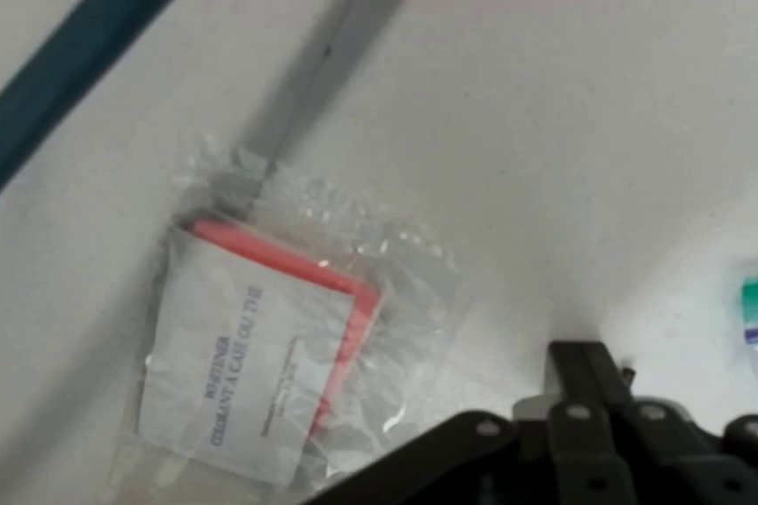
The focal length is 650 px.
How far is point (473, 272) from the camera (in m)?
0.157
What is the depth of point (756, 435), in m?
0.118
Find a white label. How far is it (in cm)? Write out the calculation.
Position in the image: (249, 333)
Opposite edges: (155, 334), (324, 391)
Size in pixels = sqrt((324 - 155)^2 + (391 - 334)^2) = 178 px
Real size: about 4.3 cm
Depth = focal length * real size / size in pixels = 650 * 4.3 / 178 = 15.7 cm
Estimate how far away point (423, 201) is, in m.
0.148
